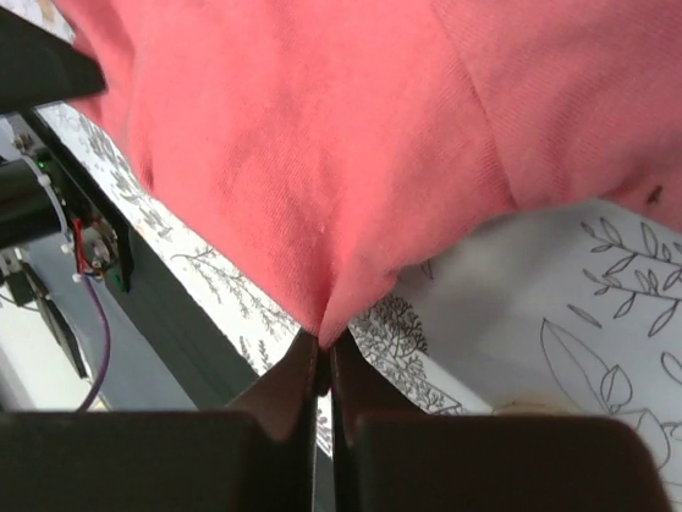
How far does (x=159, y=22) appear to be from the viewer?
0.473ft

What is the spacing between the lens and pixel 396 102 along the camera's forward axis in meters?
0.108

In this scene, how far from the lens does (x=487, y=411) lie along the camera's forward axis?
138mm

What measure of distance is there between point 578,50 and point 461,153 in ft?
0.089

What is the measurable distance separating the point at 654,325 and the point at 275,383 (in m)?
0.076

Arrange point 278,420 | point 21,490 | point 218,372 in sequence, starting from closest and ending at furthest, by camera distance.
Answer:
point 21,490 → point 278,420 → point 218,372

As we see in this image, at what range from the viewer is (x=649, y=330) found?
96 mm

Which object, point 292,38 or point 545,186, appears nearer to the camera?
point 545,186

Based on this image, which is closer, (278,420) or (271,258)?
(278,420)

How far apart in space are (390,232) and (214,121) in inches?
2.54

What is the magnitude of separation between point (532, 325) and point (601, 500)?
0.090 metres

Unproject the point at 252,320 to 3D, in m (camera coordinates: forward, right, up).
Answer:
(0.227, -0.042, -0.031)

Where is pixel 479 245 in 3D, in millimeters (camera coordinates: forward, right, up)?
(118, 34, 3)

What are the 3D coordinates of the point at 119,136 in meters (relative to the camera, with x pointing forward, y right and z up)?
(0.191, -0.089, 0.048)

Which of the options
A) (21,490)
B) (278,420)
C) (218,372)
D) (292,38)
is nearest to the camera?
(21,490)

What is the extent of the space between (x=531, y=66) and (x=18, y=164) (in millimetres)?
378

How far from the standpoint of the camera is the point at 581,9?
7.7 centimetres

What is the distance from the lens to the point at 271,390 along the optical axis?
88 millimetres

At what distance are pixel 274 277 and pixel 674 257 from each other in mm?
92

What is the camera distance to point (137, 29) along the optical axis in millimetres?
164

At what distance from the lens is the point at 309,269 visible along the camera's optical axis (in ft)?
0.427

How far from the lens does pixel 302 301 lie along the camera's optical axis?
13.1 centimetres

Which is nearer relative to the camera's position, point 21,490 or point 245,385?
point 21,490
